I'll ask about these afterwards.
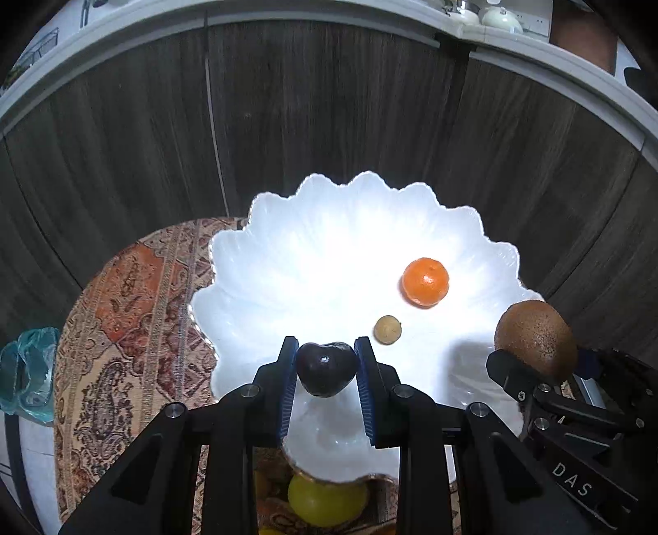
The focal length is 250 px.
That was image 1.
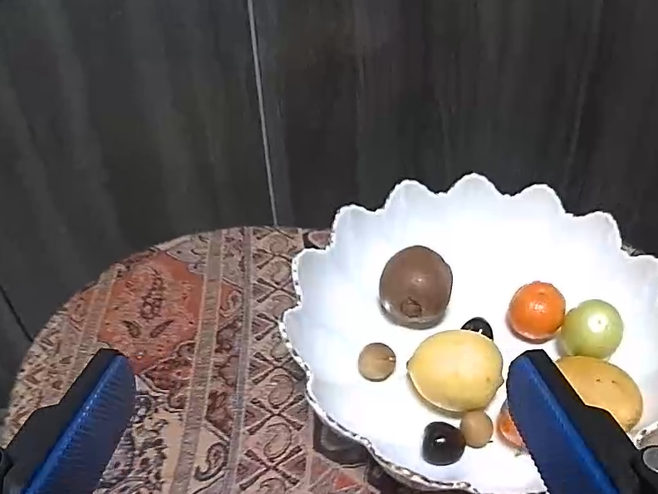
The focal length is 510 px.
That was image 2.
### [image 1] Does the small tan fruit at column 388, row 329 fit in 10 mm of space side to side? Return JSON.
{"answer": false}

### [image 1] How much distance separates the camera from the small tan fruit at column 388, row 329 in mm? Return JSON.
{"answer_mm": 194}

